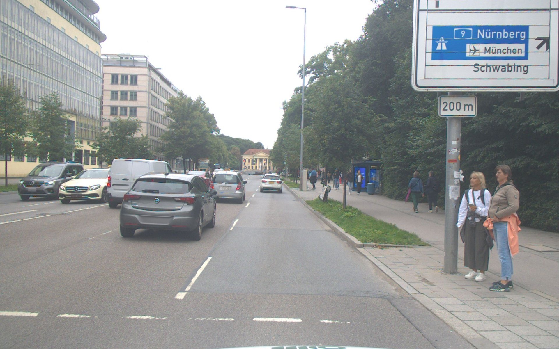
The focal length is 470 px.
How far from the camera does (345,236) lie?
12.3 meters

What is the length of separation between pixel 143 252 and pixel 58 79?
5370 centimetres

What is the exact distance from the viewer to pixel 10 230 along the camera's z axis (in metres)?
10.8

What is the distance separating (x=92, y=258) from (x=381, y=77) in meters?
28.2

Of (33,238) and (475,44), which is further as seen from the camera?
(33,238)

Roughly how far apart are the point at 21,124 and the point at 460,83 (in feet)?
100

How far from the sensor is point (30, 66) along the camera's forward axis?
4919 centimetres

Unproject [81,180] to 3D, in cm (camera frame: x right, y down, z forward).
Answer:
(-874, 37, 2027)

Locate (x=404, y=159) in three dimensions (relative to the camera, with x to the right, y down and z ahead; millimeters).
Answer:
(7014, -679, 27438)

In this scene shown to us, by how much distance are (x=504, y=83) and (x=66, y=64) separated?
5946 cm

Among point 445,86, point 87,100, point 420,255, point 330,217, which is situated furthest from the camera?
point 87,100

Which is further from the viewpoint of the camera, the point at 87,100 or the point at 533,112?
the point at 87,100

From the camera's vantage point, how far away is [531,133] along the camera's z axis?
48.5ft

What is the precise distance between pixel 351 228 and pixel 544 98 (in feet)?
19.3

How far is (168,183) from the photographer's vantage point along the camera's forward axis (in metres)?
9.73

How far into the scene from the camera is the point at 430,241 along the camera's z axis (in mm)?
10995

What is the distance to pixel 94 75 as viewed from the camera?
66.7 metres

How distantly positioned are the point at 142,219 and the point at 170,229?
0.59 m

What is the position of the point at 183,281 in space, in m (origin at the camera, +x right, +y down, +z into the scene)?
(-1.45, 1.51, 6.76)

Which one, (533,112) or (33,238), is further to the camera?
(533,112)

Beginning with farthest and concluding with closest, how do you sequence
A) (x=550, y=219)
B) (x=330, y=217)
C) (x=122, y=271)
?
(x=330, y=217) → (x=550, y=219) → (x=122, y=271)

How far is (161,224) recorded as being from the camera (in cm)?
955

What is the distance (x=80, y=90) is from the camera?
61.5 meters
